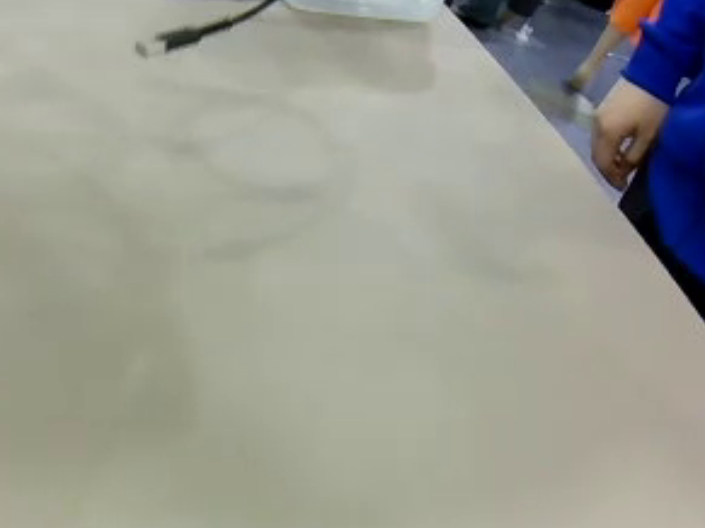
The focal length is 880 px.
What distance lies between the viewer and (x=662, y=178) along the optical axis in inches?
34.51

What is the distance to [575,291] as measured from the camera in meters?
0.60

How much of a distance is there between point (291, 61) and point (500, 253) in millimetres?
268

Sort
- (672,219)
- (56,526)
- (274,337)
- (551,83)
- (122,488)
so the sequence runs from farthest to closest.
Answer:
(551,83) > (672,219) > (274,337) > (122,488) > (56,526)

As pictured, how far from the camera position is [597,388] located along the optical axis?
52.2 centimetres

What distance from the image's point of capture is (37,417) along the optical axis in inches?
15.30

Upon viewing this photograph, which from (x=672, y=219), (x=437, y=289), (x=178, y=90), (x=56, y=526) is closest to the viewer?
(x=56, y=526)

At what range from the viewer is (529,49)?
11.413 feet

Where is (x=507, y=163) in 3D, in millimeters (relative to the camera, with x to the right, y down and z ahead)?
(127, -83, 714)

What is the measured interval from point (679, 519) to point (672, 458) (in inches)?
1.81

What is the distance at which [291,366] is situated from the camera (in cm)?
46.3

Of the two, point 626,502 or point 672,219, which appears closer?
point 626,502

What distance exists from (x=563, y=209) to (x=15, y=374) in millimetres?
439

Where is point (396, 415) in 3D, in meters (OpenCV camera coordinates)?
(0.023, 0.078, 0.457)

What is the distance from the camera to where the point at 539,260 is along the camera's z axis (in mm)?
613

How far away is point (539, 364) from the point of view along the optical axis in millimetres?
524

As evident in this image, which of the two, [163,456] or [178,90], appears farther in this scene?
[178,90]

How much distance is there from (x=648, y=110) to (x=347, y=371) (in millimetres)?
608

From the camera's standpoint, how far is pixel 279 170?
0.61 meters

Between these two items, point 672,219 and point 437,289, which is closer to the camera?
point 437,289

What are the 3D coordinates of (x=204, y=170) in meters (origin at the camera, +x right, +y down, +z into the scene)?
(-0.098, -0.064, 0.585)

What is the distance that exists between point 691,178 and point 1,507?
713 mm

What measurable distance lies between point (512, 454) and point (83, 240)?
0.27 meters
